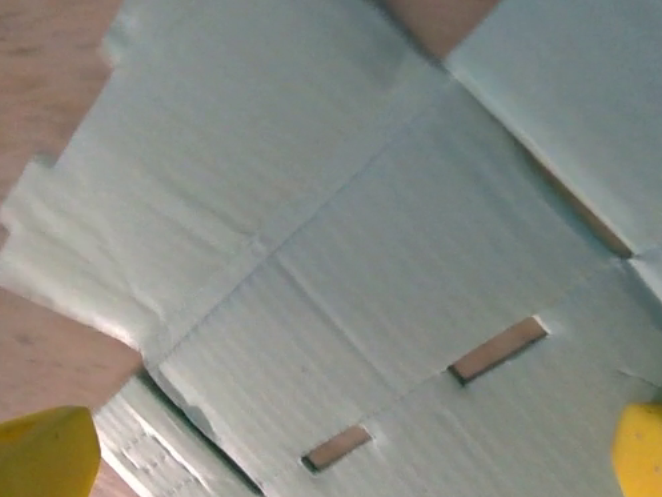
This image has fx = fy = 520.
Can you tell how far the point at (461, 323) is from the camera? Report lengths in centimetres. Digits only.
10.0
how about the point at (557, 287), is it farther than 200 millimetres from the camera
no
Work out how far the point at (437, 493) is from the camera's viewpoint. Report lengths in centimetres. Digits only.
11.6
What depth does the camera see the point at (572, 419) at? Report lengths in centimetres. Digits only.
9.8
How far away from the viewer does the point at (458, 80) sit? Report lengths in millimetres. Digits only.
86
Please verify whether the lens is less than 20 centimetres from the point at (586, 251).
yes
